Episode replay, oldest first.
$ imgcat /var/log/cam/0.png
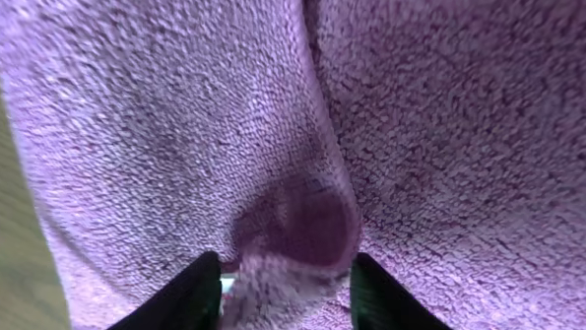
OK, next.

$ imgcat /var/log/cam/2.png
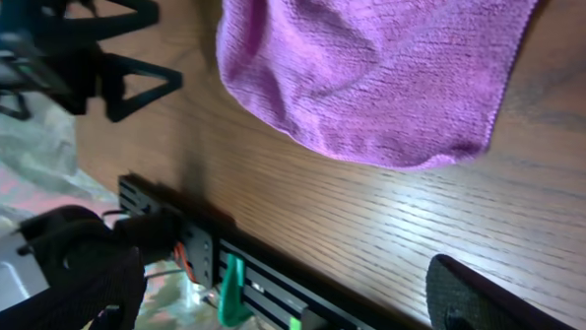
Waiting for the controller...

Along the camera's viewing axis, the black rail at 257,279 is 316 mm out.
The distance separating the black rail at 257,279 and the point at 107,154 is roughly 480 mm.
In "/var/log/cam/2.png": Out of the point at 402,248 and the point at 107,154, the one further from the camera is the point at 107,154.
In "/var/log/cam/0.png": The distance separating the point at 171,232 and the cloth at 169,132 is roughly 45 mm.
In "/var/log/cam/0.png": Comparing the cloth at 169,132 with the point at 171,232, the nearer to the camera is the cloth at 169,132.
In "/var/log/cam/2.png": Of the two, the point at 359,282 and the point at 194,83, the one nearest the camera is the point at 359,282.
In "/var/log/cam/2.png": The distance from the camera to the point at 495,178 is 183 mm.
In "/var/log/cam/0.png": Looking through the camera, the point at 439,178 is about 96 mm away.
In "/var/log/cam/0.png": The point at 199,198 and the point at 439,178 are 83 mm apart.
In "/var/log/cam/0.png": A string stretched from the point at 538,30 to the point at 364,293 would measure 74 mm.
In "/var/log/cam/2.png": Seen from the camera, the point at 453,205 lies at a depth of 200 mm.
